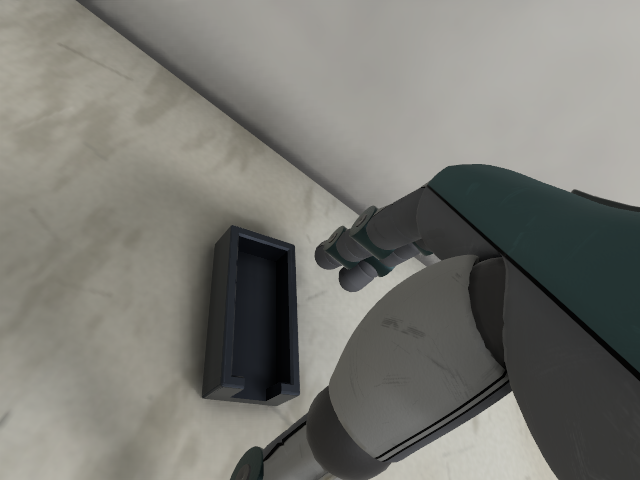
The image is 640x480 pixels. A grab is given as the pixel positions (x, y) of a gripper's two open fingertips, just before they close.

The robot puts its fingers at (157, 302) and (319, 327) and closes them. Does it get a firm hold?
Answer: Yes

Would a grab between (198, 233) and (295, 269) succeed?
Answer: Yes

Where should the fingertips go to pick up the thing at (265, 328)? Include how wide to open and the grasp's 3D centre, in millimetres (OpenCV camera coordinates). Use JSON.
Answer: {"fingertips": [[186, 305], [300, 328]], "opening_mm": 59, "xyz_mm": [-34, 36, 206]}

